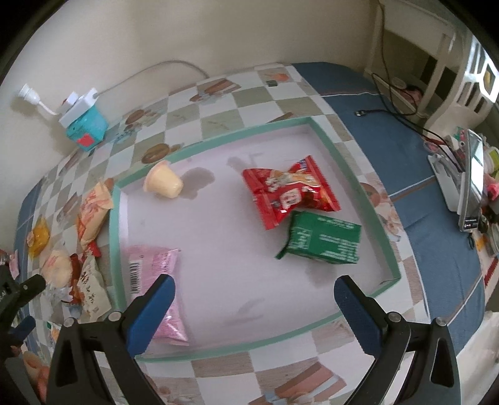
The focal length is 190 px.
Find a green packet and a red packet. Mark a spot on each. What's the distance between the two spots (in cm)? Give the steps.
Green packet: pixel (324, 241), depth: about 16.8 cm
Red packet: pixel (290, 192), depth: about 17.1 cm
Gap in the image plane: about 5.6 cm
Depth gap = 17.1 - 16.8 = 0.3 cm
Distance = sqrt(gap in the image plane^2 + depth gap^2) = sqrt(5.6^2 + 0.3^2) = 5.6 cm
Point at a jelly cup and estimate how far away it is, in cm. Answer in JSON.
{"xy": [164, 182], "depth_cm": 20.6}
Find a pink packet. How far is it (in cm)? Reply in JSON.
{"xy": [151, 264], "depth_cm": 16.3}
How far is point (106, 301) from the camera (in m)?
0.173
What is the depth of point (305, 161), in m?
0.211
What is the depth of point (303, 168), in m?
0.201
